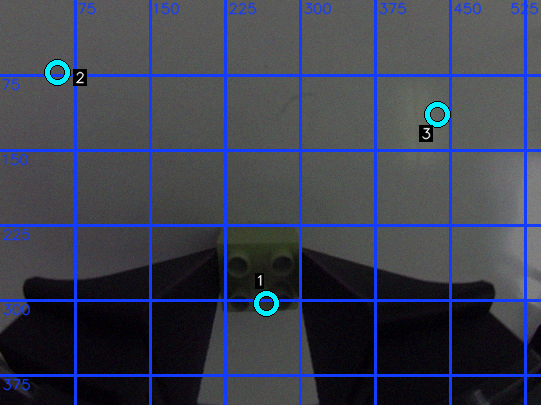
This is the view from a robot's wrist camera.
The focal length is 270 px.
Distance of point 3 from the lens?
Approximately 11.7 centimeters.
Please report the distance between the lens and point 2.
About 8.7 centimeters.
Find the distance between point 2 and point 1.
Around 14.4 centimeters.
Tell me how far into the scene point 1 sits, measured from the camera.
9.9 centimeters or so.
